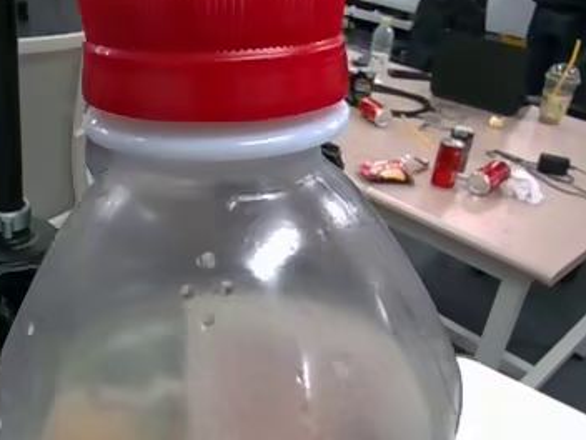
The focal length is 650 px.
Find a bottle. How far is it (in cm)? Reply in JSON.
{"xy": [382, 45], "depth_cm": 214.2}
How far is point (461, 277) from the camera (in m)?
2.618
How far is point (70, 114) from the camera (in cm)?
172.7
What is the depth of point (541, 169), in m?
1.576
